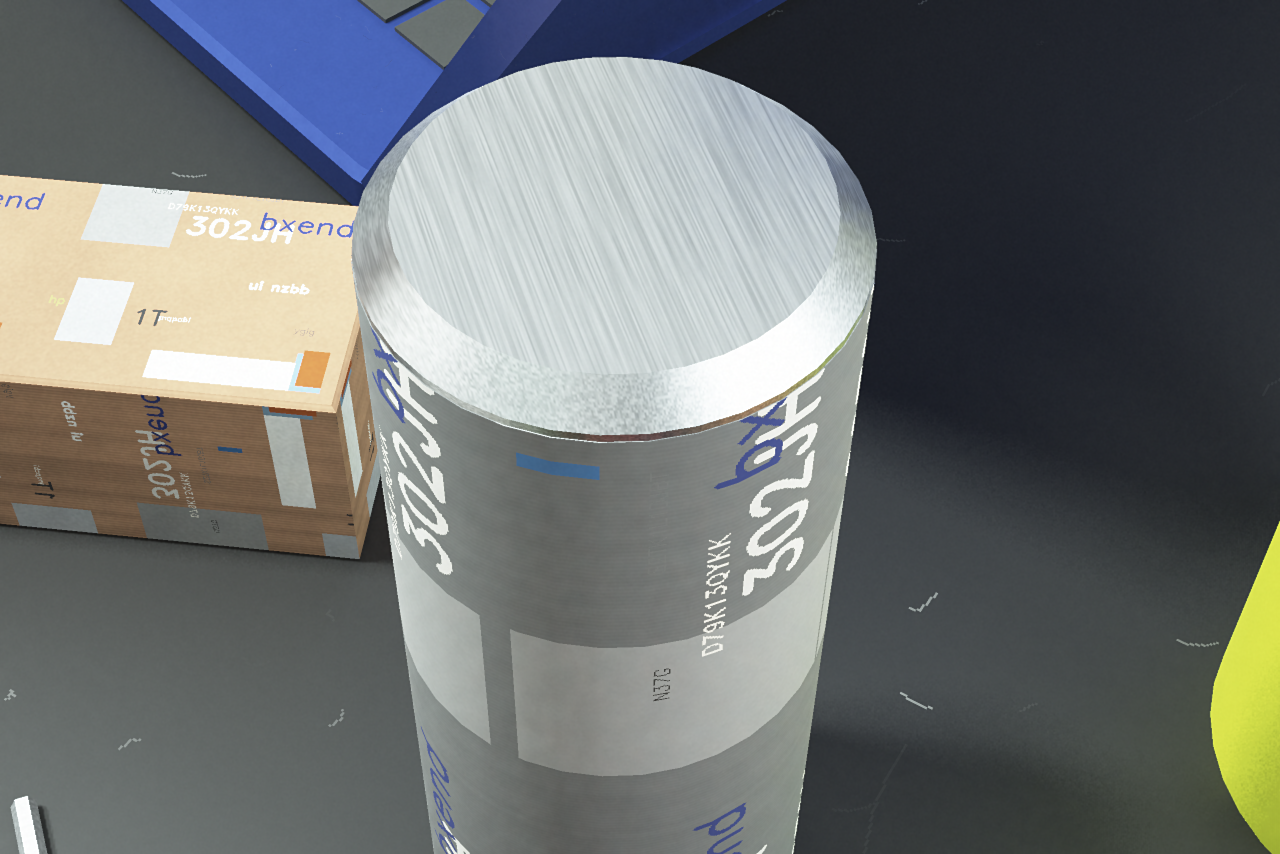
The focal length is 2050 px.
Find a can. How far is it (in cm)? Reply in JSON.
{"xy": [613, 450], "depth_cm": 19.2}
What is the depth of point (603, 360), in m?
0.191
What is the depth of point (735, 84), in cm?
21.5
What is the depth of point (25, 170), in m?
0.400
